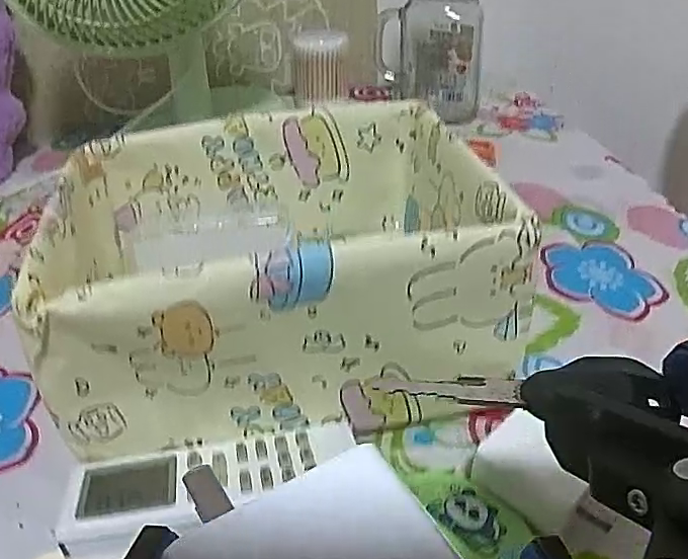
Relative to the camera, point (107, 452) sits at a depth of 23.4 centimetres.
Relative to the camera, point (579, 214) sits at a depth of 43.3 centimetres.
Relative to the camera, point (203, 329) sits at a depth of 20.7 centimetres.
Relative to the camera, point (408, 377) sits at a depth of 24.6 centimetres.
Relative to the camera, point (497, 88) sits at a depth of 68.0 centimetres.
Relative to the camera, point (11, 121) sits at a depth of 52.6 centimetres.
